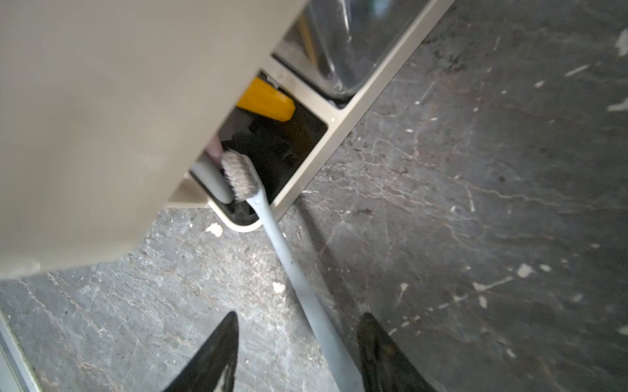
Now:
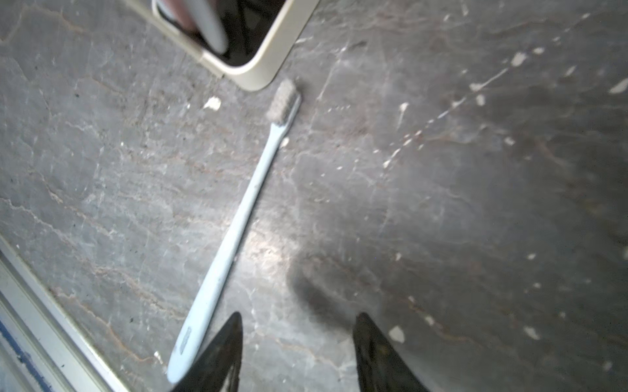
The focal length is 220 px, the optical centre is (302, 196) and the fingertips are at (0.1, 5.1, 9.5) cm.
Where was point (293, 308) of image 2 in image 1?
out of view
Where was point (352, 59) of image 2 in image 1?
[356, 224]
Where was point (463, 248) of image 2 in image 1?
out of view
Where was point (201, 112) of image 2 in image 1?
[203, 234]
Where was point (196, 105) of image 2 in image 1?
[198, 226]
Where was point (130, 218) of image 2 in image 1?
[121, 320]
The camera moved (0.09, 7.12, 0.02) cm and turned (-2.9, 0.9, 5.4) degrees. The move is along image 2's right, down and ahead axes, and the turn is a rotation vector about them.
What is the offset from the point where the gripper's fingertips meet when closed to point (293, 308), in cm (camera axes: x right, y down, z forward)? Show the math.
In image 1: out of view, so can't triangulate
Depth by eye ≈ 12.5 cm
Right of the camera ≈ -0.5 cm
Down from the camera ≈ 6.0 cm
From the fingertips = (right, down, depth) - fingertips = (-0.5, 6.0, 12.5) - (0.1, 5.1, 9.5) = (-0.6, 0.9, 3.0) cm
Between the fingers? no
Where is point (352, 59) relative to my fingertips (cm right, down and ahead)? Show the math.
In image 1: (356, 224)
Lens distortion: small
Without the rotation = (356, 224) rotated by (2.9, -0.9, -5.4) degrees = (354, 208)
Shift in y = 208 - 59 = 149 px
Pixels from centre = 208 - 196 = 12 px
Depth = (focal length · move down - pixels from centre · move ahead) / shift = (220 · 7.12 - 12 · 0.02) / 149 = (1566.4 - 0.24) / 149 = 1566.16 / 149 = 10.5 cm
Right of the camera ≈ 2.4 cm
Down from the camera ≈ -6.1 cm
From the fingertips = (right, down, depth) - fingertips = (2.4, -6.1, 10.5) - (0.1, 5.1, 9.5) = (2.3, -11.2, 1.0) cm
Between the fingers? no
